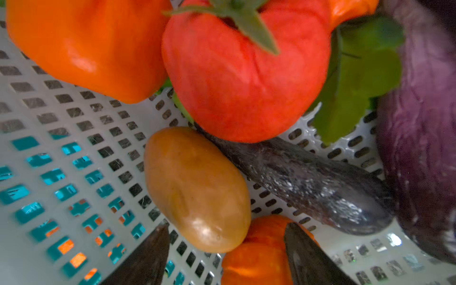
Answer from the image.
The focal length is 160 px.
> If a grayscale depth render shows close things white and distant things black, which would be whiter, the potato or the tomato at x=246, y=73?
The tomato.
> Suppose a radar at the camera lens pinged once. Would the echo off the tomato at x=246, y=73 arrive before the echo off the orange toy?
Yes.
